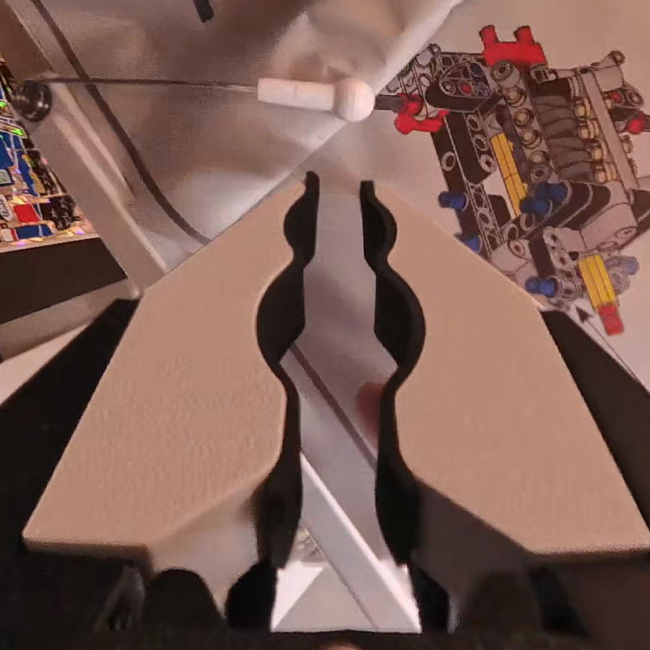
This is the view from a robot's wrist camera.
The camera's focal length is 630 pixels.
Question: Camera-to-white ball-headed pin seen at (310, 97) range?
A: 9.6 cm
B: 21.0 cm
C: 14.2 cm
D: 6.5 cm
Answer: C

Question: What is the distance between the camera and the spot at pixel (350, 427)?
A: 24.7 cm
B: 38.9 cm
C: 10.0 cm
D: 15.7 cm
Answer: D

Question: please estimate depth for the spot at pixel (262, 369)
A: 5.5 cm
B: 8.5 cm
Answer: B

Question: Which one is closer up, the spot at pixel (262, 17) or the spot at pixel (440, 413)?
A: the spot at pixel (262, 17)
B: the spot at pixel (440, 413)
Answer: B

